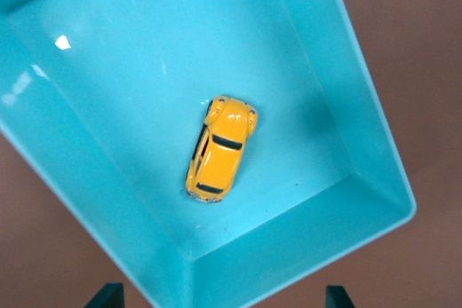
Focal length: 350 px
To bring the tool in line with the car at column 219, row 148, nudge it left.
Along the camera's viewing axis, the car at column 219, row 148 is 32.2 cm out.
In the gripper frame, the vertical correction needed to align with the car at column 219, row 148 is 5.9 cm up.
